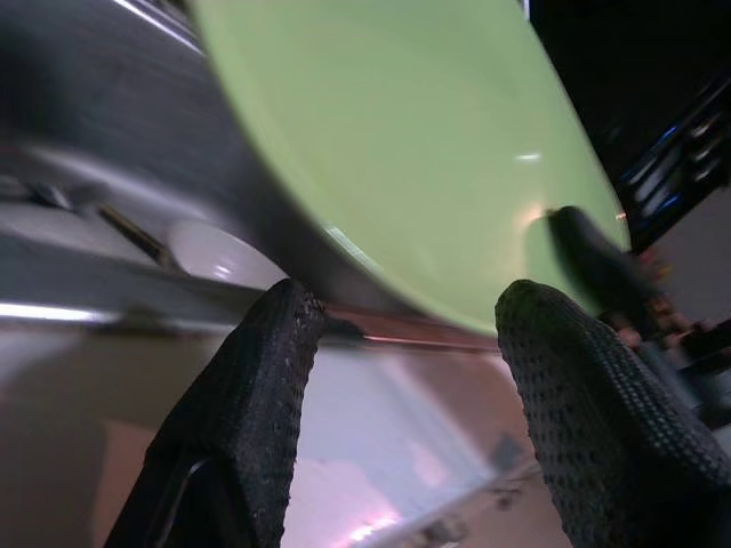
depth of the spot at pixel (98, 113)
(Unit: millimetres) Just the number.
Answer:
441
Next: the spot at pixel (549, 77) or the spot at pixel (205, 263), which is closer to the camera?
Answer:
spot at pixel (549, 77)
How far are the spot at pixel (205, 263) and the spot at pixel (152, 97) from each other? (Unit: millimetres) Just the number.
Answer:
179
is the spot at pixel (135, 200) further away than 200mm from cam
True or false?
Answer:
true
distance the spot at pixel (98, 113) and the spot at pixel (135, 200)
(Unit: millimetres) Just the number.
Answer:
91
